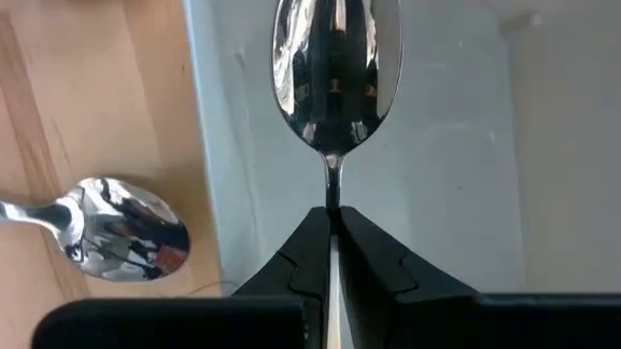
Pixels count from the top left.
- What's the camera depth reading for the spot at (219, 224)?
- 15.4 cm
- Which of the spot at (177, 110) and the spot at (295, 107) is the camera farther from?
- the spot at (177, 110)
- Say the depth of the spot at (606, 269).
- 18.3 cm
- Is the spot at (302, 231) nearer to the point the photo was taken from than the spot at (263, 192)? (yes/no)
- yes
